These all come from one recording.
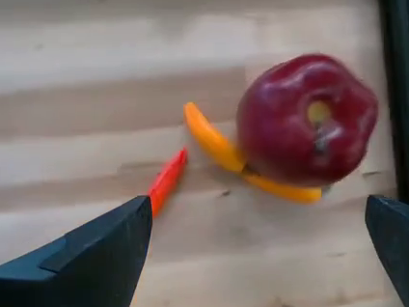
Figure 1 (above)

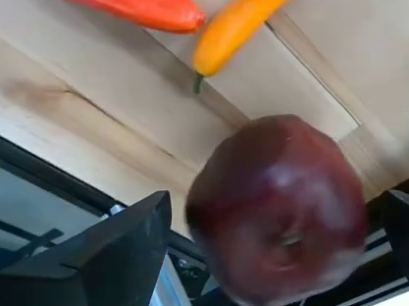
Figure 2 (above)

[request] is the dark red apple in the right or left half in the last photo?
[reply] right
